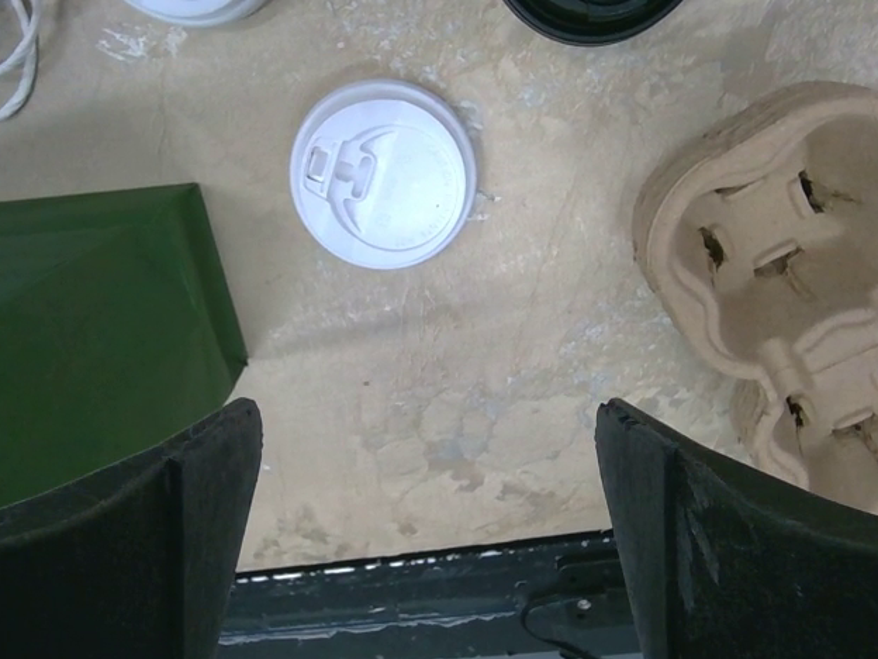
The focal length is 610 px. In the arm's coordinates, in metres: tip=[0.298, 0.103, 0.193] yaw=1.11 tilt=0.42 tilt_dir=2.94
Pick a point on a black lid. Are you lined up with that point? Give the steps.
Black lid: at (566, 27)
Spot straight below the gripper: (470, 213)
Gap right in the picture ≈ 0.036 m
Gap up in the picture ≈ 0.082 m
Picture right, in the arm's axes = (cos(yaw), sin(yaw)) = (cos(1.11), sin(1.11)) = (0.445, 0.896)
Picture up, in the arm's axes = (-sin(yaw), cos(yaw)) = (-0.896, 0.445)
Move = gap right × picture right + gap up × picture up = 0.036 × (0.445, 0.896) + 0.082 × (-0.896, 0.445) = (-0.057, 0.069) m
Goal = tip + move = (0.298, 0.103) + (-0.057, 0.069) = (0.241, 0.172) m
Distance to move = √((-0.057)² + 0.069²) = 0.089 m
Lined up (within 0.02 m)? 0.089 ≥ 0.02, so no
